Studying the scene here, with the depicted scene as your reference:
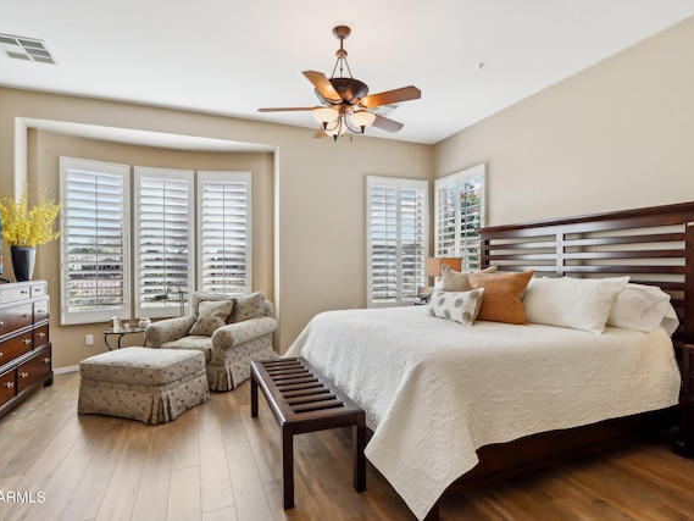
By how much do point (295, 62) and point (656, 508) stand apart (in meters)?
3.83

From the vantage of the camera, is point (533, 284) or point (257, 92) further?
point (257, 92)

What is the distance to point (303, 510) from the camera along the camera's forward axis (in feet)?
6.20

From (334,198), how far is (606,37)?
315cm

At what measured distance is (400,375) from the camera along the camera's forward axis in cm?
201

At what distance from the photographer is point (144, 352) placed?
3287 millimetres

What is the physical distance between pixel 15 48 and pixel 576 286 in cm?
471

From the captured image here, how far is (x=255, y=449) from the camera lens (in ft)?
8.27

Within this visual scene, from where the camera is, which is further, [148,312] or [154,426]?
[148,312]

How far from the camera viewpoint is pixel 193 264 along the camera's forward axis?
15.8ft

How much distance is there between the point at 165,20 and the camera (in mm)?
2699

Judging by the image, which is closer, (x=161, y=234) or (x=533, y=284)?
(x=533, y=284)

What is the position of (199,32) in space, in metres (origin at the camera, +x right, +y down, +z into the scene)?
(-1.12, -1.72, 2.85)

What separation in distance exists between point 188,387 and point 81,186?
2.80 m

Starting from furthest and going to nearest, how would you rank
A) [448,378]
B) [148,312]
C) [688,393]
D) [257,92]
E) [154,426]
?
[148,312] → [257,92] → [154,426] → [688,393] → [448,378]

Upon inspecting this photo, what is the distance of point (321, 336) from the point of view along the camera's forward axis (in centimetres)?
306

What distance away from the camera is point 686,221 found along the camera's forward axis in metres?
2.58

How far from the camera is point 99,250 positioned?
4390 millimetres

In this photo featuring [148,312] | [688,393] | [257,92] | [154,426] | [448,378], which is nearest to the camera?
[448,378]

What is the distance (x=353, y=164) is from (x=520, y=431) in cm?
392

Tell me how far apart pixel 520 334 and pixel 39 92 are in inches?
193

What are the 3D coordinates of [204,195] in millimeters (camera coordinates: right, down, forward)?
(-1853, -838, 4893)

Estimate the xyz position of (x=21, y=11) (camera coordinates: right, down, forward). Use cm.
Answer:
(-225, -172, 261)
